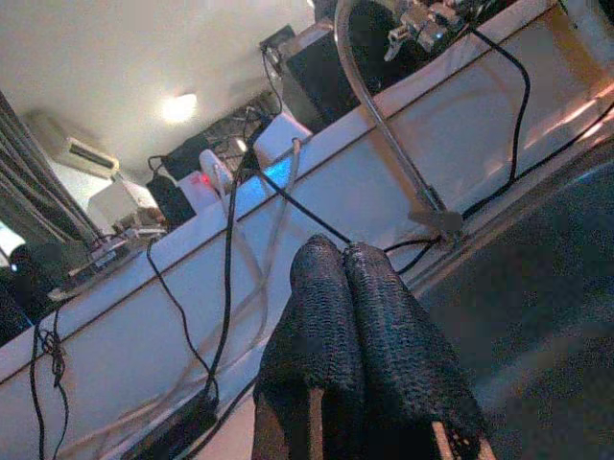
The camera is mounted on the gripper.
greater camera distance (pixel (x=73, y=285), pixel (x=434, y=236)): Pixel (x=434, y=236)
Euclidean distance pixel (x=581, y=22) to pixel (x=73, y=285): 75.2 cm
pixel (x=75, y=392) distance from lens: 51.5 cm
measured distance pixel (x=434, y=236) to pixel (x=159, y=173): 42.4 cm
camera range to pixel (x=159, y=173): 59.7 cm
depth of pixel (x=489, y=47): 57.0 cm
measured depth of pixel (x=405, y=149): 52.1 cm
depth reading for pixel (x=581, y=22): 53.2 cm
